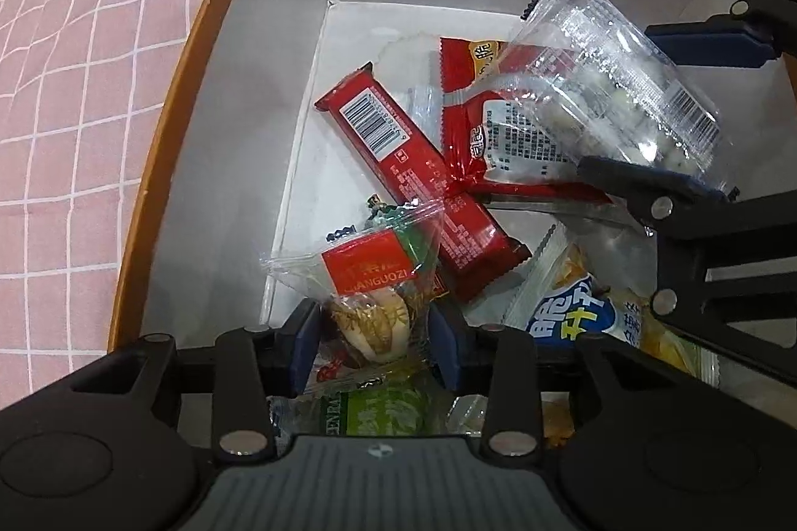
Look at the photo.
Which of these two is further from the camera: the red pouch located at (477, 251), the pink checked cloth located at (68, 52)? the pink checked cloth
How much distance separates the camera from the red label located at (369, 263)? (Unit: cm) roughly 14.6 centimetres
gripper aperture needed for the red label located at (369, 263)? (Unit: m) roughly 0.017 metres
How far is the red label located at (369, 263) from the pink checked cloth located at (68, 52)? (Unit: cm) roughly 27.7 centimetres
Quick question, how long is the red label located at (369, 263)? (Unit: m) roughly 0.025 metres
